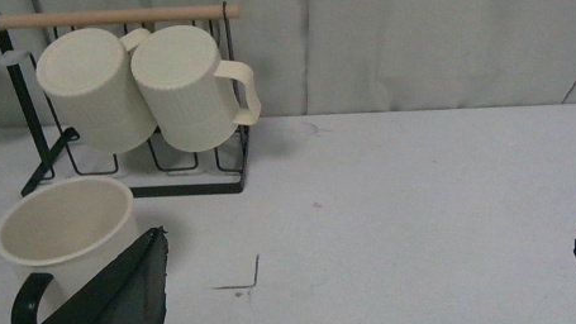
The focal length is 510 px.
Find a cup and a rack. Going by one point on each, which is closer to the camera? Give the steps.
Cup: at (181, 74), depth ≈ 41.6 cm
Rack: at (204, 174), depth ≈ 53.5 cm
Compare the depths: 41.6 < 53.5
Closer to the camera: cup
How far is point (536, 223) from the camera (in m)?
0.467
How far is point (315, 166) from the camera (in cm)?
55.1
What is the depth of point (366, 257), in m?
0.436
